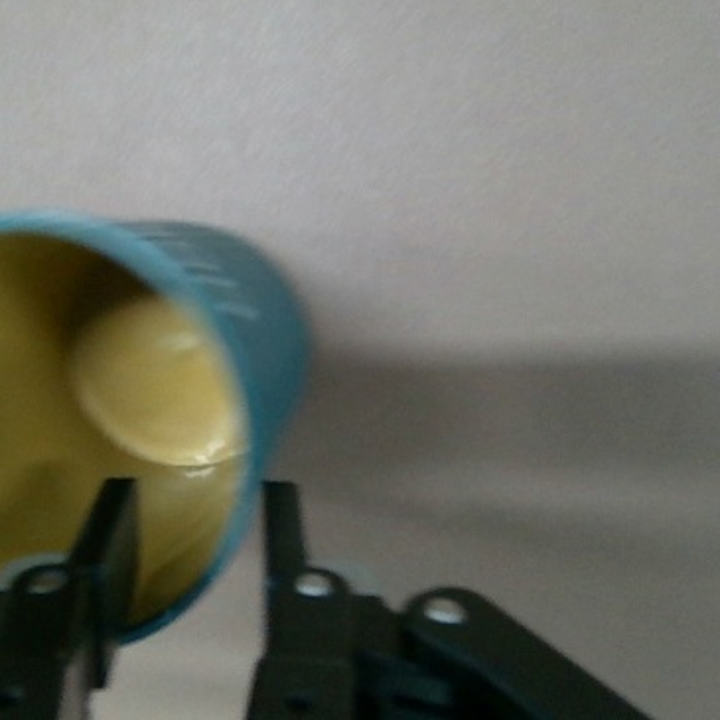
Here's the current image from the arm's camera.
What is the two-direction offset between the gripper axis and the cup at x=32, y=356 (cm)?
Left by 4.9 cm; up by 2.5 cm.

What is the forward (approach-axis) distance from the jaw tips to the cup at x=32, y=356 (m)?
0.048 m.

